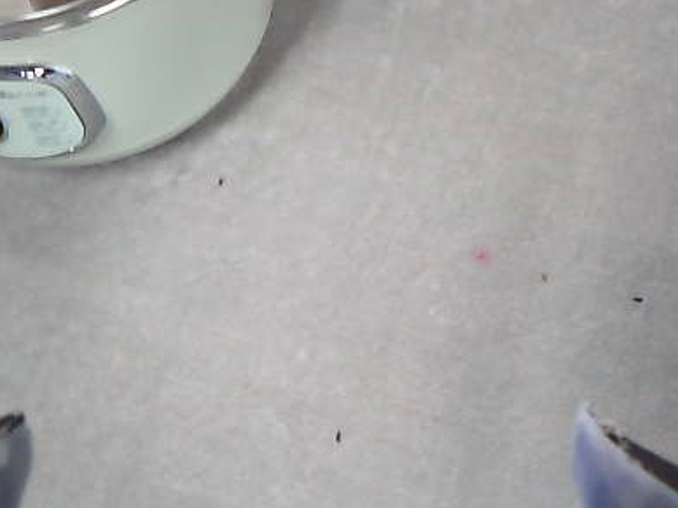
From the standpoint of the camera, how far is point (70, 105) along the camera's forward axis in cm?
38.1

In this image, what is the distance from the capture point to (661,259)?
0.463 metres

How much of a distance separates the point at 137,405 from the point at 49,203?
0.135 meters

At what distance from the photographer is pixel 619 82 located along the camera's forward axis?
0.506 metres

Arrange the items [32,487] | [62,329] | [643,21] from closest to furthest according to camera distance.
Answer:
[32,487], [62,329], [643,21]

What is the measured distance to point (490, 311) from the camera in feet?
1.473

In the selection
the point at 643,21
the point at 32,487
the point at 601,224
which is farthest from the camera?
the point at 643,21

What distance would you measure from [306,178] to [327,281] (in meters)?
0.067

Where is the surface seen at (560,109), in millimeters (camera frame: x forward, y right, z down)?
(498, 137, -90)

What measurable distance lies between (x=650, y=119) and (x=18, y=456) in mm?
463

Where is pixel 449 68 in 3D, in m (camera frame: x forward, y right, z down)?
(0.506, 0.070, -0.117)

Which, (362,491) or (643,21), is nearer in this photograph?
(362,491)

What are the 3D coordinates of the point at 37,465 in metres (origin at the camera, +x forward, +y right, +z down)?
(0.409, -0.159, 0.112)

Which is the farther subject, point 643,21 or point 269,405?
point 643,21

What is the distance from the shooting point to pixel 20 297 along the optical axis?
1.450ft

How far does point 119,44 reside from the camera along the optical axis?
0.367m

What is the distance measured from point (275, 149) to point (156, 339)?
0.136 m

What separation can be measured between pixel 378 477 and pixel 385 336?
7.8 centimetres

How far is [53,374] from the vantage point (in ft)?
1.400

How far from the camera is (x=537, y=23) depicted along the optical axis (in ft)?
1.707

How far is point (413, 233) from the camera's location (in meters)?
0.465

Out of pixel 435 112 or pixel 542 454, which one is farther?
pixel 435 112

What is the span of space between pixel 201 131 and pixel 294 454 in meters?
0.204
